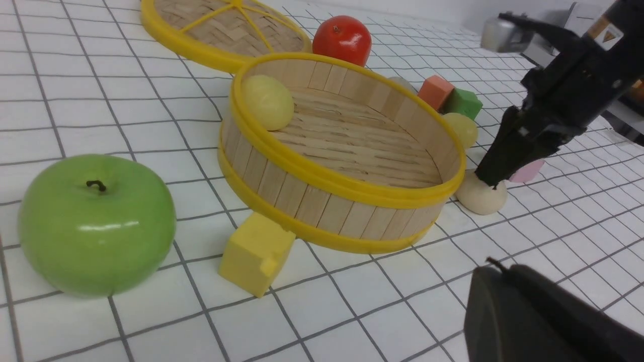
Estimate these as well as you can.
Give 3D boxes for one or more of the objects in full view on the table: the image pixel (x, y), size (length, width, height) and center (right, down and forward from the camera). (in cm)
green apple: [91, 225]; [7.2, 5.7, 6.6]; [-12.3, 3.2, 25.3] cm
yellow block: [259, 249]; [3.6, 3.3, 3.3]; [-4.3, 5.1, 30.0] cm

